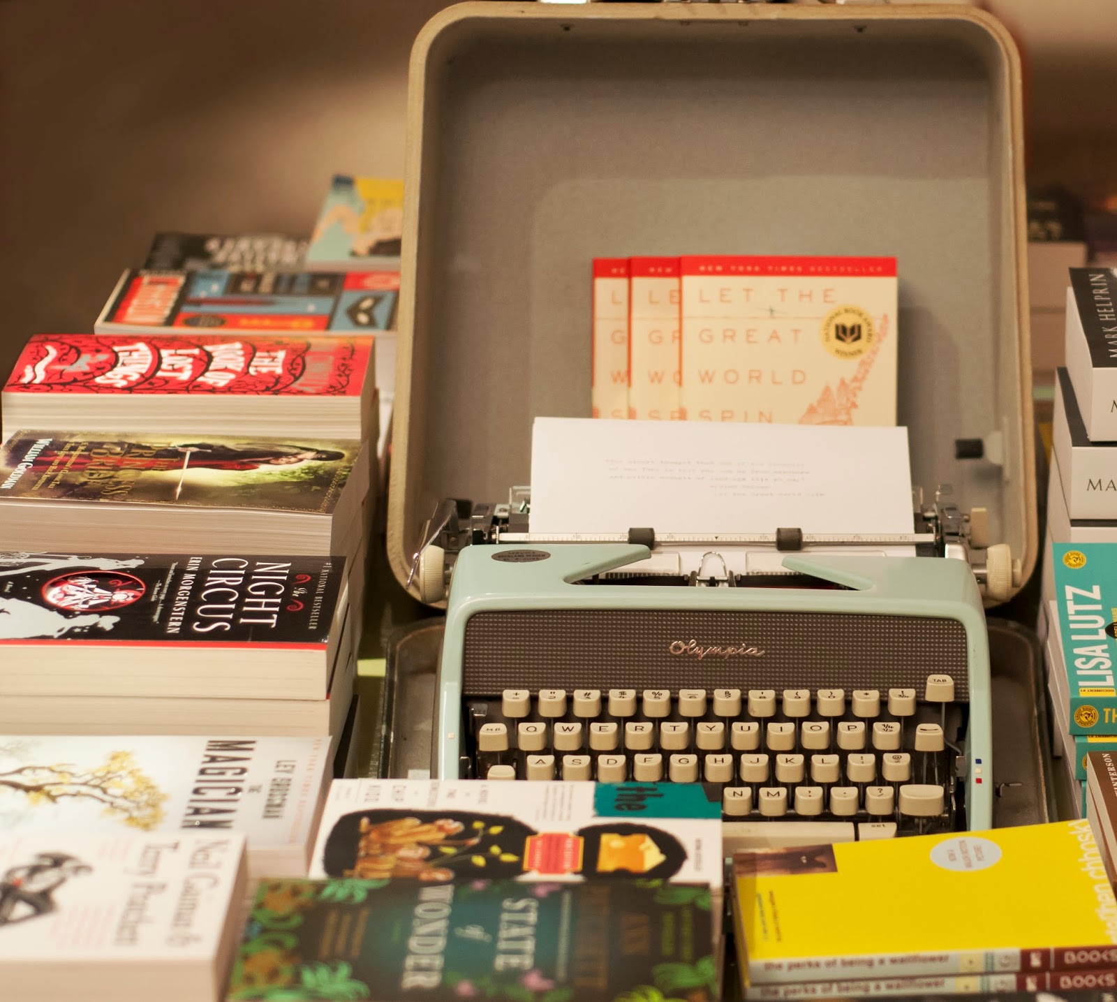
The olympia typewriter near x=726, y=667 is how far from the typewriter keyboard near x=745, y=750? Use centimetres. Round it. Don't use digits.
Five centimetres.
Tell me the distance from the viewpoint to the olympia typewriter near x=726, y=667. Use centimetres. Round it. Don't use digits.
One hundred nine centimetres.
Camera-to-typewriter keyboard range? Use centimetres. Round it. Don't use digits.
One hundred nine centimetres.
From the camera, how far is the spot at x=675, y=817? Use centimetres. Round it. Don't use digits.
Ninety-eight centimetres.
